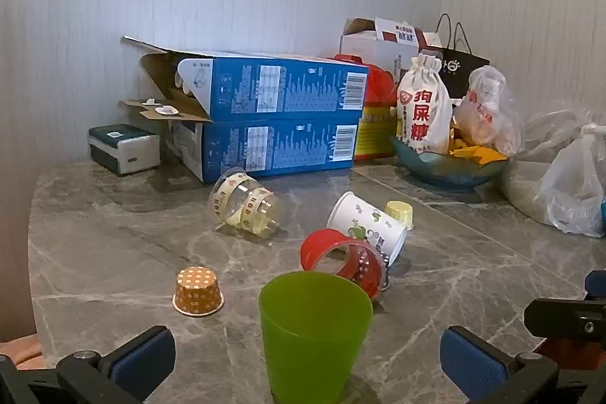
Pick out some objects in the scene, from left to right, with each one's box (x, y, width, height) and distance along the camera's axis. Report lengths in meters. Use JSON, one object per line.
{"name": "blue cardboard box", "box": [127, 50, 241, 133], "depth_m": 0.657}
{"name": "orange polka-dot paper cup", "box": [173, 266, 50, 51], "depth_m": 0.363}
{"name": "clear plastic cup", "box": [210, 168, 75, 69], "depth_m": 0.498}
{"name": "white paper cup", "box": [327, 191, 80, 74], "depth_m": 0.466}
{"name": "blue bowl", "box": [392, 137, 116, 54], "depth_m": 0.712}
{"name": "white plastic bag", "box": [397, 54, 56, 100], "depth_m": 0.707}
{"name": "white plastic bag", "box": [455, 66, 67, 92], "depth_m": 0.693}

